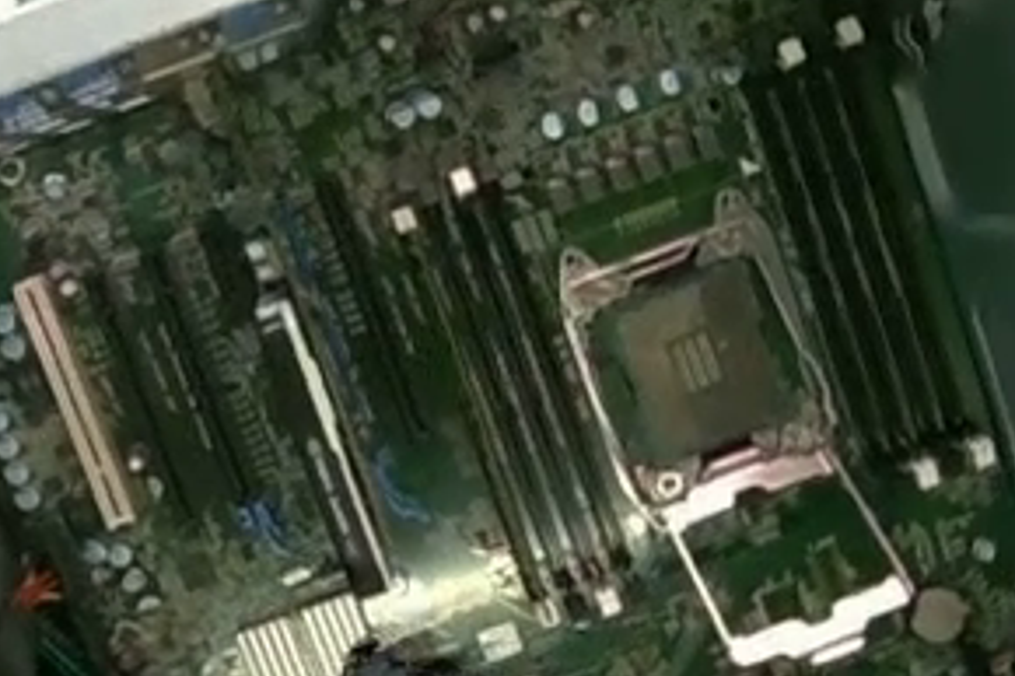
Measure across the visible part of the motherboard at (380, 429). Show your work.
True size: about 31.7 cm
Edge pixels: (25, 558), (930, 230)
Size in the image = sqrt((930 - 25)^2 + (558 - 230)^2) = 963 px
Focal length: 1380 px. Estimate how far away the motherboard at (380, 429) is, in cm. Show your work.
Distance = focal length * true size / size in the image = 1380 * 31.7 / 963 = 45.4 cm
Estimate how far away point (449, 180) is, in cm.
43.9
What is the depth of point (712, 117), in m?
0.455
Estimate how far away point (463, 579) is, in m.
0.467
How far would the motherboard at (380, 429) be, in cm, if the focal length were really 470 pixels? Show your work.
Distance = focal length * true size / size in the image = 470 * 31.7 / 963 = 15.5 cm
